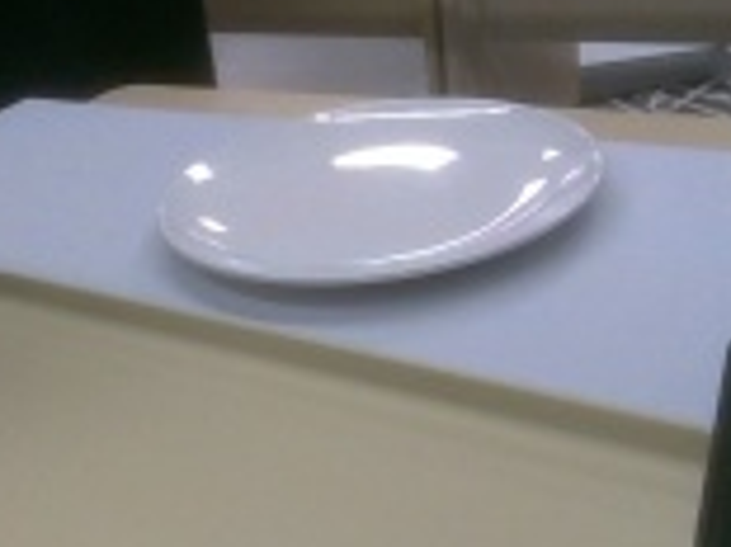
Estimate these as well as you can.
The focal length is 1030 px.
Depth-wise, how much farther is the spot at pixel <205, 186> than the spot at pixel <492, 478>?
18.8 cm
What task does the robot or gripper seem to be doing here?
It may be approaching the plate to pick it up, though a single photo doesn't make that certain.
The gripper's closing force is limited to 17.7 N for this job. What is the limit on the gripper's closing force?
17.7 N
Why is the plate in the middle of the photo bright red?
It isn't red; the plate is white.
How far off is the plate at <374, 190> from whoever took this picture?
46.8 cm
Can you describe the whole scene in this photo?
A shiny, empty white plate sits on a pale bluish-white surface, with bright light reflections on it. A beige surface fills the foreground, and light wood-coloured panels are in the background. Dark shapes show at the upper left and lower right edges.
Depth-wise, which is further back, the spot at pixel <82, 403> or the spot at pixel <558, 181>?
The spot at pixel <558, 181>
